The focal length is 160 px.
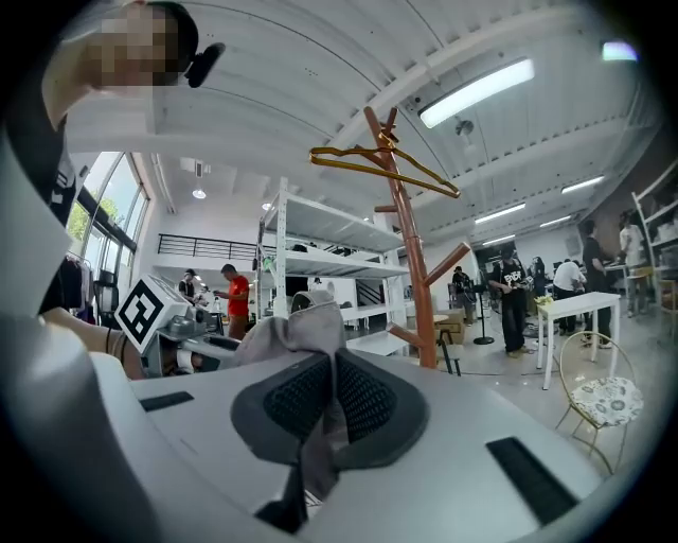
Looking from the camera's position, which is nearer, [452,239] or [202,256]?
[452,239]

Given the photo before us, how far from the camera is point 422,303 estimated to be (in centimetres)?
26.6

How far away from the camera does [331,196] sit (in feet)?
8.231

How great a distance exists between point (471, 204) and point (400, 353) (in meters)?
3.602

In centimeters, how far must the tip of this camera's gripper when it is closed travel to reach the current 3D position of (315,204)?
122.8

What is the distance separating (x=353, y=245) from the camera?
223.5cm

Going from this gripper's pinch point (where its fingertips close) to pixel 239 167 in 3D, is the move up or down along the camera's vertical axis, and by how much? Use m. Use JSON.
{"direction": "up", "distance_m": 1.345}

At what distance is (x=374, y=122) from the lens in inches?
14.86

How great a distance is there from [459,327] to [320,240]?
273.3cm

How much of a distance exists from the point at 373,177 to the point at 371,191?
1.182 feet

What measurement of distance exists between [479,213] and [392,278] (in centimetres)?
341.6

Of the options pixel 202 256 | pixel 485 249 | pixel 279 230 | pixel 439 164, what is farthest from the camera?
pixel 202 256

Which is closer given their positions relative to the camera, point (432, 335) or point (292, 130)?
point (432, 335)

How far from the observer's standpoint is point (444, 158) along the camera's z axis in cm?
183.1

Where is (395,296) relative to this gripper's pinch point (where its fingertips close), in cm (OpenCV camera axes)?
(91.1, 38.3, 234.7)

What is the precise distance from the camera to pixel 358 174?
224.8 centimetres

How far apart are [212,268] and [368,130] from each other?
7.146 m

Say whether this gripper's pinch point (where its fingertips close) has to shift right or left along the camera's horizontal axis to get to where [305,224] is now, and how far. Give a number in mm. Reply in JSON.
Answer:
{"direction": "left", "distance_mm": 311}

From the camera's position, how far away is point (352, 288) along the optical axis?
4810mm

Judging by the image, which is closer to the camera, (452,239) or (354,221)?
(354,221)

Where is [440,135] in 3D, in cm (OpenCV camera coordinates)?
(126.7, -168.0, 145.1)

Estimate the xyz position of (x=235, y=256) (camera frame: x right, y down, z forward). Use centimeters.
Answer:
(-455.4, -57.4, 632.4)

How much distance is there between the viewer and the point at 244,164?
5.291ft

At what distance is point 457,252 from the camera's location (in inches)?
8.30

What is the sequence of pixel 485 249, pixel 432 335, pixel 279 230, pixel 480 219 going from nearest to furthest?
pixel 432 335 → pixel 279 230 → pixel 480 219 → pixel 485 249

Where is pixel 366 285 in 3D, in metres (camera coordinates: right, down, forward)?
(1.026, 0.636, 6.013)

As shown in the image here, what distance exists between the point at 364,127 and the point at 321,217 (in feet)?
3.402
